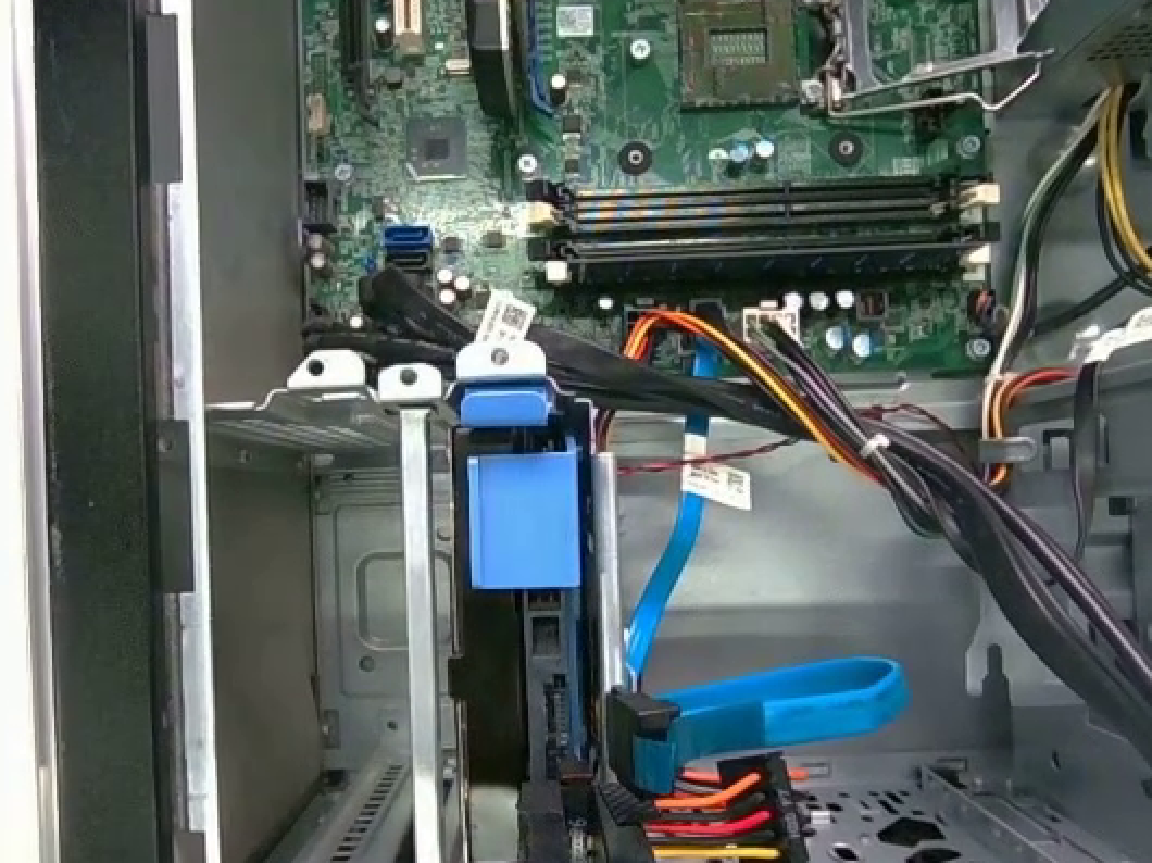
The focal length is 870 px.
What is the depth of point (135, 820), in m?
0.154
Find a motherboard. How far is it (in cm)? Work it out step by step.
Location: (600, 142)
Edge pixels: (305, 166), (987, 166)
Size in pixels = 987 - 305 = 682 px
Real size ≈ 24.6 cm
Distance = focal length × real size / size in pixels = 870 × 24.6 / 682 = 31.4 cm
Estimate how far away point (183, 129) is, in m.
0.162
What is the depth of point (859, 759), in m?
0.324
